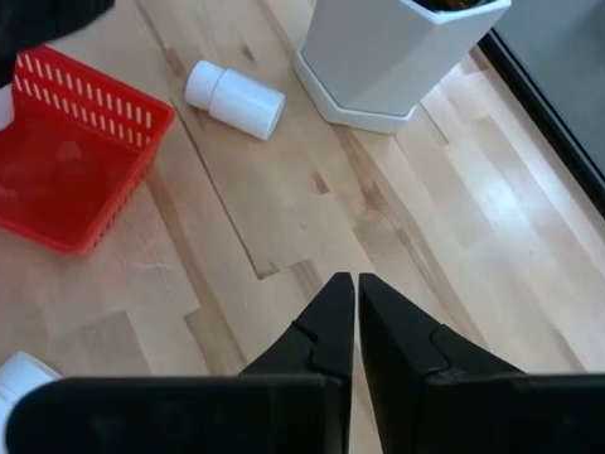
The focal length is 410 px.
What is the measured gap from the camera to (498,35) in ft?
1.511

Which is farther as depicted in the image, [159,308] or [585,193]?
[585,193]

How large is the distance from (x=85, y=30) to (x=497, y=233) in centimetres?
39.9

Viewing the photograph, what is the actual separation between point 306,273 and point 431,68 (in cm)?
18.0

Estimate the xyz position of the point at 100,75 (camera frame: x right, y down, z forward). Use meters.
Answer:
(-0.130, -0.098, 0.269)

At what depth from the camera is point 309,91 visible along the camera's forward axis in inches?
14.60

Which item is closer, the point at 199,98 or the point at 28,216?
the point at 28,216

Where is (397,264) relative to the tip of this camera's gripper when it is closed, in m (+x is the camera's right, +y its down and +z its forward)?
(0.062, 0.012, 0.225)

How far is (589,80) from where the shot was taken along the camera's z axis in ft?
6.693

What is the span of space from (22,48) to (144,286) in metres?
0.155

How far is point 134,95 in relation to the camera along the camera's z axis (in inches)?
10.63

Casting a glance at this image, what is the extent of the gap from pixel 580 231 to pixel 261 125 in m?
0.333

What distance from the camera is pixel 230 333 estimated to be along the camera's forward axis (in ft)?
0.923

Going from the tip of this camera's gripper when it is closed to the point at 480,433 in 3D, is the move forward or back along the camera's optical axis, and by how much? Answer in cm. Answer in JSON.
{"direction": "back", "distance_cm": 6.7}

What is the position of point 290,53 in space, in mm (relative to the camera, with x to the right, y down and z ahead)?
(-11, -166, 393)

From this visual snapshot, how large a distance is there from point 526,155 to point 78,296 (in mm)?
426

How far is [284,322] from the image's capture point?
293mm

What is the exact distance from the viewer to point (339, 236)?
0.330 m

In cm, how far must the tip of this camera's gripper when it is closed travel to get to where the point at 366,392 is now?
20.7

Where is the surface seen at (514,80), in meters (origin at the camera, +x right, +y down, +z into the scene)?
(0.241, -0.167, 0.449)

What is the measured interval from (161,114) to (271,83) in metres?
0.132

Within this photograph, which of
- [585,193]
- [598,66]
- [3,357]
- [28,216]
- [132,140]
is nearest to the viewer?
[3,357]

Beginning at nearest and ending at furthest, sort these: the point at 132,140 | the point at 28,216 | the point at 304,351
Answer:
the point at 304,351 < the point at 28,216 < the point at 132,140

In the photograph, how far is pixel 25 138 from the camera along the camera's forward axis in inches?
11.71

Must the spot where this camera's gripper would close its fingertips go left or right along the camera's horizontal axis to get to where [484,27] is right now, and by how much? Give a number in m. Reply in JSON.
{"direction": "right", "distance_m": 0.111}

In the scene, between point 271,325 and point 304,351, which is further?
point 271,325

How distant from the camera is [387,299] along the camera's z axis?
0.086 metres
